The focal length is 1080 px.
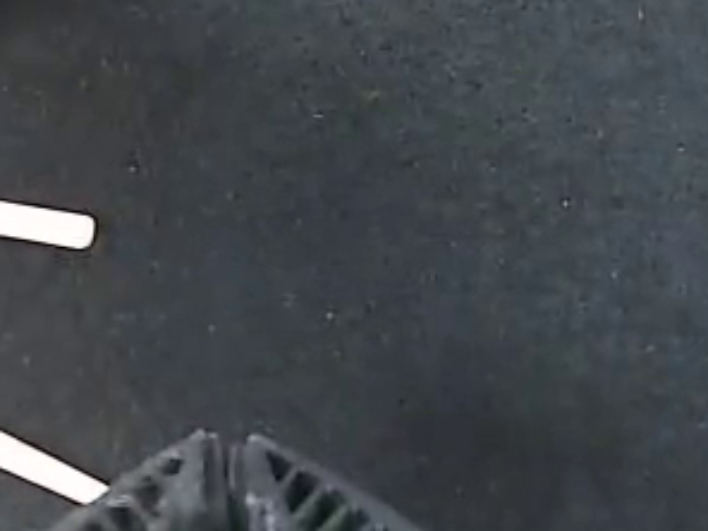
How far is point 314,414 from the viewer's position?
0.183 metres

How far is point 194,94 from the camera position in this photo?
0.205m

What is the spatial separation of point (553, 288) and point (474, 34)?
0.054m

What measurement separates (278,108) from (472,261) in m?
0.046

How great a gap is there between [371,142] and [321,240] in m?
0.022

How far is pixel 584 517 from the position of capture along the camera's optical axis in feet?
0.591

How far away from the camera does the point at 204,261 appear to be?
0.632 ft

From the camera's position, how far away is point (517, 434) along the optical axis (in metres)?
0.185

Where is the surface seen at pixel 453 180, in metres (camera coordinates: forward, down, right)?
(0.202, -0.016, 0.018)

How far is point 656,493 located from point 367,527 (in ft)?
0.282

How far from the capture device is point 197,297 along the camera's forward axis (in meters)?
0.190

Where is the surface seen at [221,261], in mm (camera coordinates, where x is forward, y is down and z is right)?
(193, -1, -24)

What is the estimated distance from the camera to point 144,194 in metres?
0.197

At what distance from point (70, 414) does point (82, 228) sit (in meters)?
0.034

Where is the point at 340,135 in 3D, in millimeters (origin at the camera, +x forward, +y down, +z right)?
(204, -24, -3)

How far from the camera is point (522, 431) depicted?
0.607 ft

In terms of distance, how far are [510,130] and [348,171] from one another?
0.105 feet

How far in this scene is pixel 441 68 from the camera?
21.1 cm
